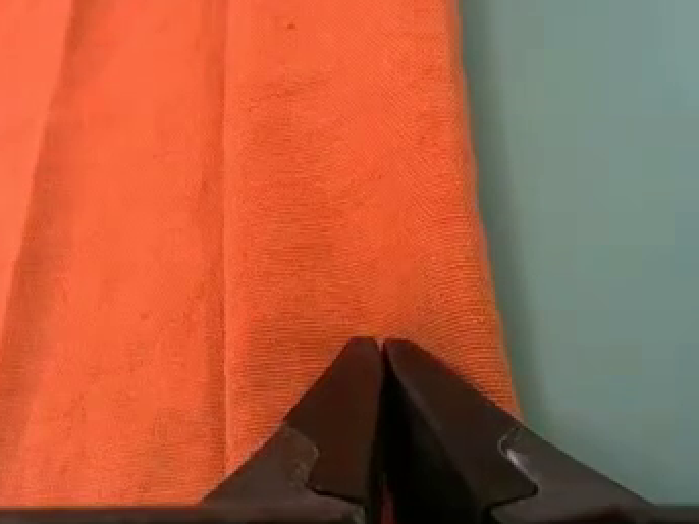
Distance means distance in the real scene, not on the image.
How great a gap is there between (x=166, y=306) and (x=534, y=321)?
0.075 meters

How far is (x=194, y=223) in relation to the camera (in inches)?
5.72

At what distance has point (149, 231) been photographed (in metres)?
0.149

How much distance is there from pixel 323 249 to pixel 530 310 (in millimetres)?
39

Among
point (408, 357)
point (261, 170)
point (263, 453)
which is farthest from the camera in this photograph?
point (261, 170)

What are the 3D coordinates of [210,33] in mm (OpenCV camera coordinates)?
(-35, -57, 163)

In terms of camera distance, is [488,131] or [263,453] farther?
[488,131]

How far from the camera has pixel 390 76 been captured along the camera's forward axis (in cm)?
13.8

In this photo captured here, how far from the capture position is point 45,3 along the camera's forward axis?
18.5 cm

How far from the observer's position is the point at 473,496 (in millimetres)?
63

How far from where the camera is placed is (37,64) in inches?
7.03

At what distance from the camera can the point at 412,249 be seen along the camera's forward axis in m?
0.122

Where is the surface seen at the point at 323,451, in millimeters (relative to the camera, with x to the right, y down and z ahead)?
(-3, 20, 68)

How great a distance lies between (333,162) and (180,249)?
4.0 cm

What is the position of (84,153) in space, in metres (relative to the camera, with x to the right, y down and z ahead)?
(-0.066, -0.027, 0.162)

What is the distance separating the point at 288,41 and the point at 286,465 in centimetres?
10.7

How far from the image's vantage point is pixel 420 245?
121 millimetres

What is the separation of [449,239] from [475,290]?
0.036 feet

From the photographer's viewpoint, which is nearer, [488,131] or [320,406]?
[320,406]

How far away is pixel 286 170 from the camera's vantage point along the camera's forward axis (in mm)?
134

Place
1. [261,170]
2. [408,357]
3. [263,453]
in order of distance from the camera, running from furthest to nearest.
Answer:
[261,170] > [408,357] > [263,453]

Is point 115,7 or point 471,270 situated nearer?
point 471,270
